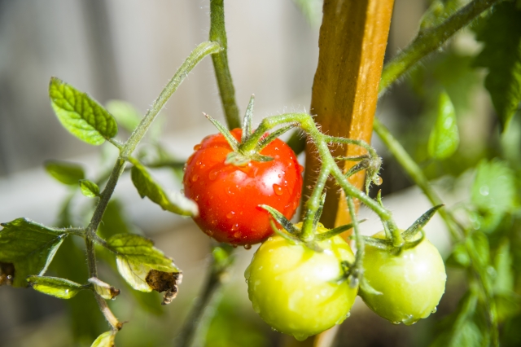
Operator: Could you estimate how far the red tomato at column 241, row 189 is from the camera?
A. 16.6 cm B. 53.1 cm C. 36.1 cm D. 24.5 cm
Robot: D
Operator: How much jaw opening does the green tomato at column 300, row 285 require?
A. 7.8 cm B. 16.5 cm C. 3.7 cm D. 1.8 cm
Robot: C
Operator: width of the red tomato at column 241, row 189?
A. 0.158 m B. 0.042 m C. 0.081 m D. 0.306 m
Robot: B
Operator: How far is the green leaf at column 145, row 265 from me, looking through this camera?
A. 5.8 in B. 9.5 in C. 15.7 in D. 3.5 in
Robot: B
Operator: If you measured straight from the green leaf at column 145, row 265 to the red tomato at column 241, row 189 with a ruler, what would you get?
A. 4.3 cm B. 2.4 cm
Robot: A
